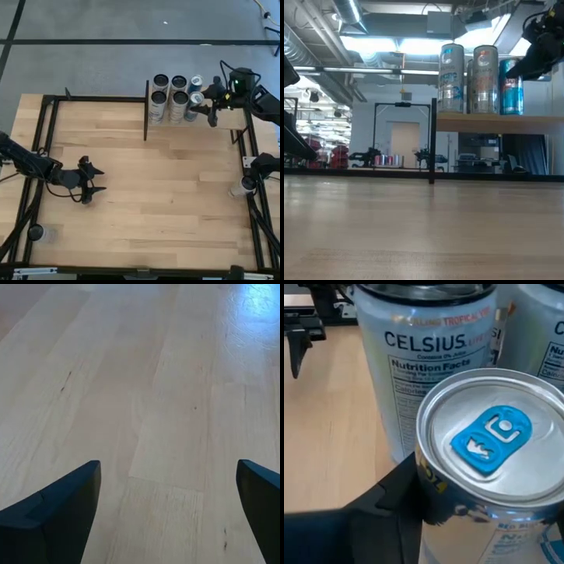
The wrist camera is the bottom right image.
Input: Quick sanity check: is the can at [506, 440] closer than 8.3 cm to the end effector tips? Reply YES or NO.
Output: YES.
